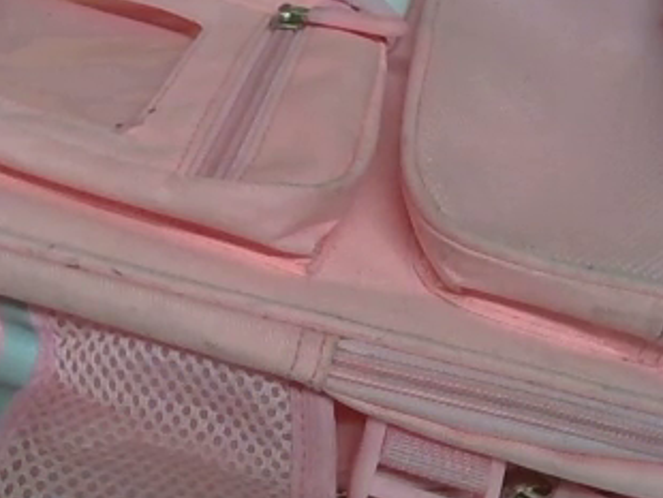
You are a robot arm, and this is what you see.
### Camera-to-bag at x=321, y=212 range? Use cm. Reply in plain English.
Its depth is about 20.0 cm.

### By what amount is the spot at x=39, y=5 deeper than the spot at x=133, y=360? Use cm. Reply in plain English.
by 7.0 cm

### The spot at x=507, y=97 further away than the spot at x=403, y=360? (Y/N)
Y

### Between the spot at x=133, y=360 and the bag at x=321, y=212, what's the distance? Use cm. Reply in plain English.
About 5.5 cm, straight-line.

### So how far away from us is the spot at x=411, y=73 in this picture? Use cm. Reply in plain English.
It's 25.9 cm away.

### i need the depth for the spot at x=430, y=460
Use cm. Reply in plain English.
Approximately 18.7 cm.

